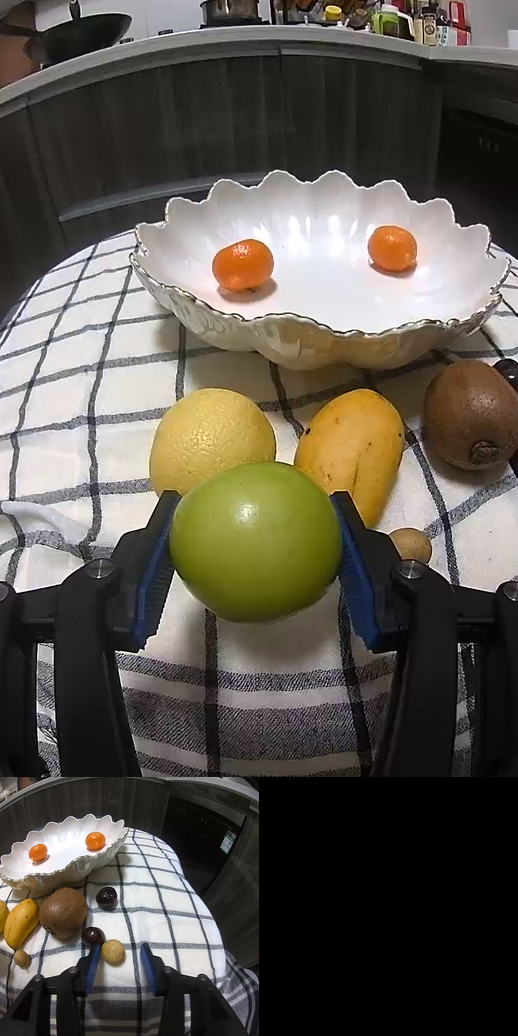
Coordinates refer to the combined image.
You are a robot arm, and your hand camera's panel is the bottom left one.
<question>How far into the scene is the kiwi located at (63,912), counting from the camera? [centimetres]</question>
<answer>11 centimetres</answer>
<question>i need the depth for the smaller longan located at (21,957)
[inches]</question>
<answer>4 inches</answer>
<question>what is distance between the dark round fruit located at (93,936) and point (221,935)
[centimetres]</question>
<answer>45 centimetres</answer>
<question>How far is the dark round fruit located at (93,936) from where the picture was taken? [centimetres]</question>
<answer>12 centimetres</answer>
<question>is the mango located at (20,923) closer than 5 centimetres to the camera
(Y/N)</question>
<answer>N</answer>
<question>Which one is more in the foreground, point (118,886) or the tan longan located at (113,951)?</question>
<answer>The tan longan located at (113,951)</answer>
